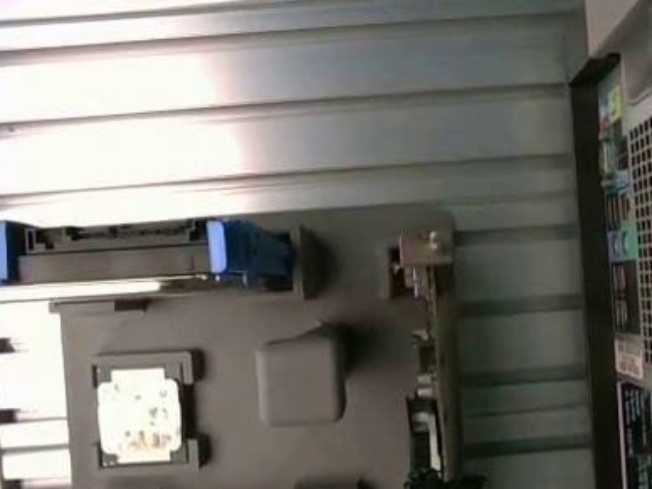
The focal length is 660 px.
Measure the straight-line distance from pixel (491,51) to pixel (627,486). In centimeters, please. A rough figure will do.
25 cm
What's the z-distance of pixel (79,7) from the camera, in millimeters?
398 mm
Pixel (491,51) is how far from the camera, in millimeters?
368 mm
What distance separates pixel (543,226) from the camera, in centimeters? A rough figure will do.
36 cm
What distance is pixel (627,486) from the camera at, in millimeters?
330 mm
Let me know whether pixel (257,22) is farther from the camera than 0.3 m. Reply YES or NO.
YES
